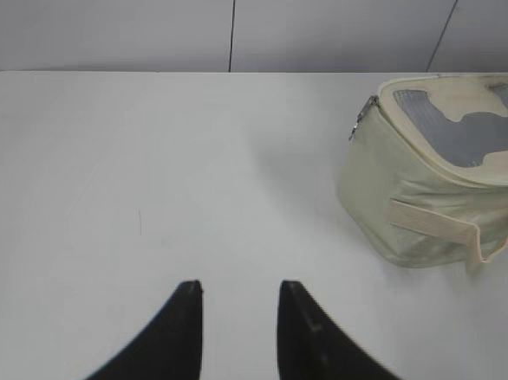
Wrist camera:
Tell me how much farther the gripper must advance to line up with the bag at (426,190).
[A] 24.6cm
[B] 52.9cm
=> [A]
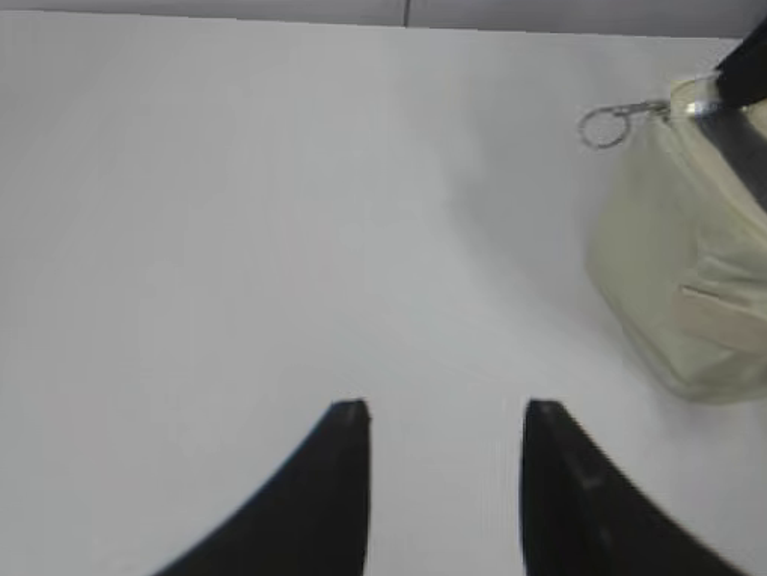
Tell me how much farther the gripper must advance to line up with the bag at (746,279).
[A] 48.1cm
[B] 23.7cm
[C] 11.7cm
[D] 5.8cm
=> [B]
